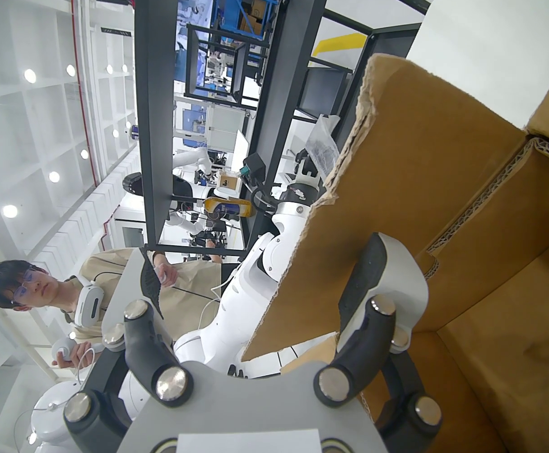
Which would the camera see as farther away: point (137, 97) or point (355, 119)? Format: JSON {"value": "point (355, 119)"}
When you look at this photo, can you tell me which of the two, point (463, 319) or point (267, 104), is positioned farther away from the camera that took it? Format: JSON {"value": "point (267, 104)"}
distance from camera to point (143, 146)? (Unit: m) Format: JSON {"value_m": 0.506}
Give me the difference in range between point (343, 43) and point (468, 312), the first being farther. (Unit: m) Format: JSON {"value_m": 1.249}
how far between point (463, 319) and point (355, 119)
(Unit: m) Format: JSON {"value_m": 0.832}
